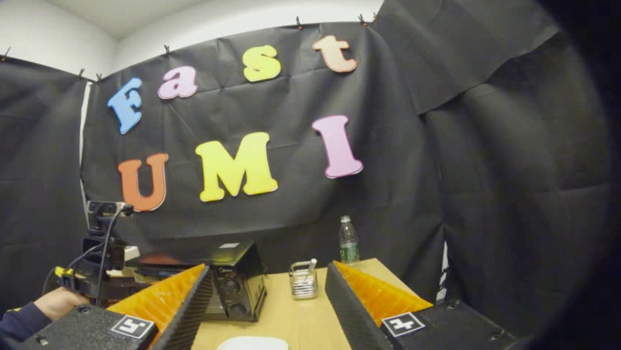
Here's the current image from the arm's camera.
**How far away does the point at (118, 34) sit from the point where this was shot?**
roughly 1503 mm

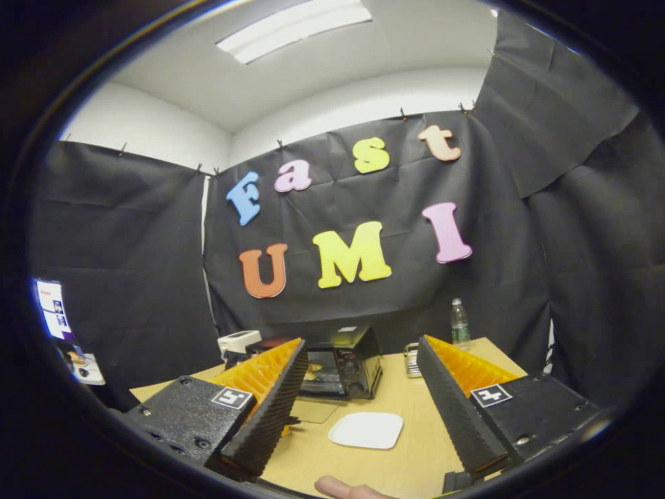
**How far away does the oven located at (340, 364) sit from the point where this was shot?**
roughly 462 mm

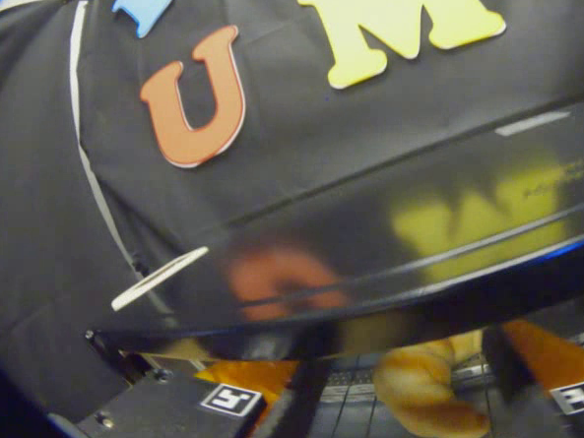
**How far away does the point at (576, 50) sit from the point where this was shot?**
roughly 313 mm

